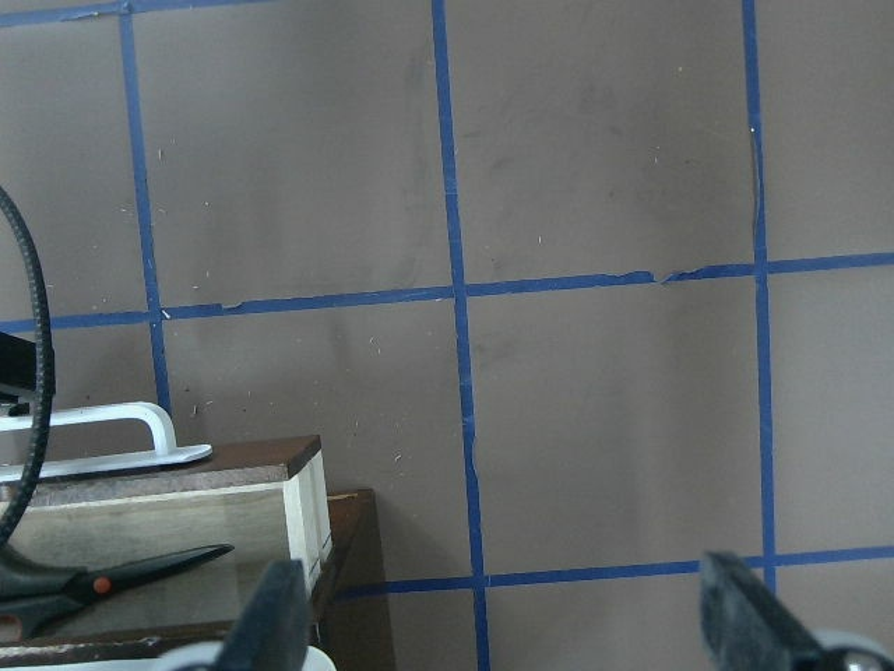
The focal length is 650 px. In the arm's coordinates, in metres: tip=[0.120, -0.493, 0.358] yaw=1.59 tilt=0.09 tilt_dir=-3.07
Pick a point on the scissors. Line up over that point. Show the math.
Scissors: at (38, 593)
Spot straight below the gripper: (471, 401)
Offset right in the image ~ -0.254 m
Offset up in the image ~ -0.087 m
Image right, in the arm's axes = (cos(yaw), sin(yaw)) = (cos(1.59), sin(1.59)) = (-0.019, 1.000)
Image up, in the arm's axes = (-sin(yaw), cos(yaw)) = (-1.000, -0.019)
Move = offset right * image right + offset up * image up = -0.254 * (-0.019, 1.000) + (-0.087) * (-1.000, -0.019) = (0.092, -0.252) m
Goal = tip + move = (0.120, -0.493) + (0.092, -0.252) = (0.212, -0.745) m
Length of the move = sqrt(0.092**2 + (-0.252)**2) = 0.268 m
Lined up before moving (within 0.02 m)? 0.268 >= 0.02, so no
